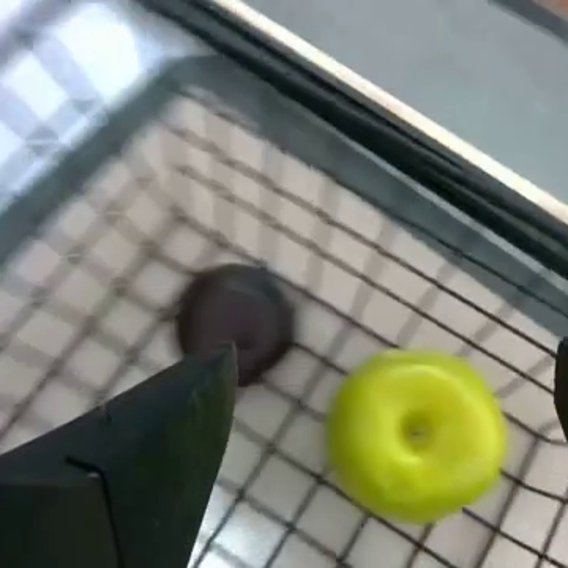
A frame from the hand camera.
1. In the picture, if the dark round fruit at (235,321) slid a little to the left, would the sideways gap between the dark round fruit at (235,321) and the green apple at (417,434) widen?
Yes
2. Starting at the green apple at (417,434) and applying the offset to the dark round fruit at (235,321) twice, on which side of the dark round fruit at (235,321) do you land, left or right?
Left
